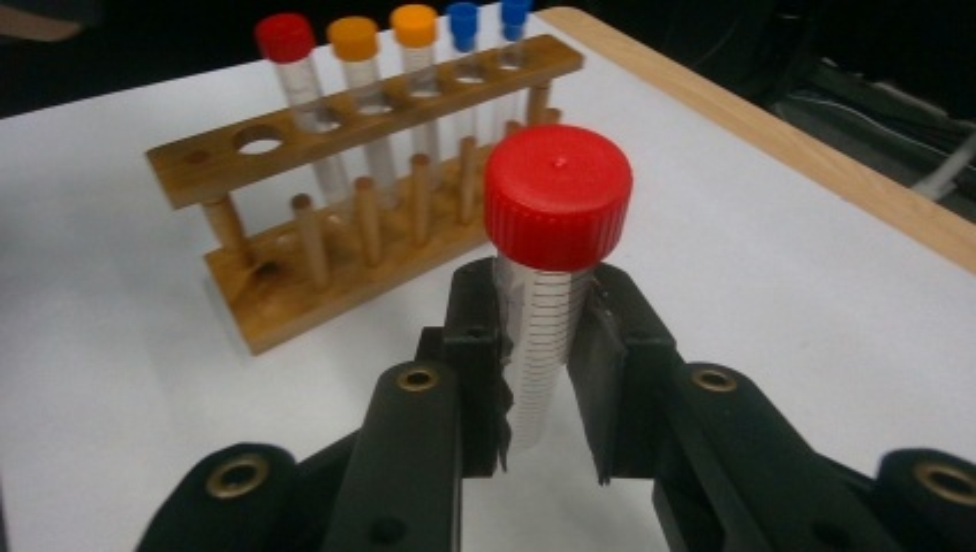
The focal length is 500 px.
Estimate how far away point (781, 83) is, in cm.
149.8
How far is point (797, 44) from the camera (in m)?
1.392
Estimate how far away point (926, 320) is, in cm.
29.6
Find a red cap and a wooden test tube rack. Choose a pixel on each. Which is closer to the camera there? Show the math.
Red cap: pixel (281, 31), depth ≈ 20.0 cm
Wooden test tube rack: pixel (295, 272), depth ≈ 26.8 cm
Compare the depths: 20.0 < 26.8
Answer: red cap
